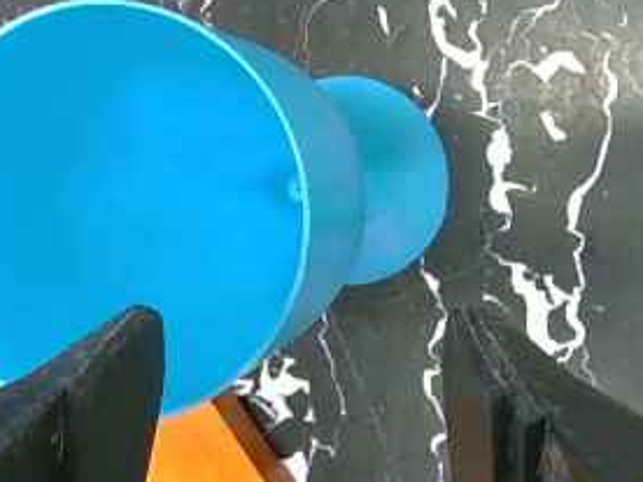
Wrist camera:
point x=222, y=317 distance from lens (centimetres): 22.5
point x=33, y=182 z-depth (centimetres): 21.1
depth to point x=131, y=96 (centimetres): 22.2
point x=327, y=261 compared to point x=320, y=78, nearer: point x=327, y=261
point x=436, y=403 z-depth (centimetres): 32.9
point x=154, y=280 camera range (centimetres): 23.4
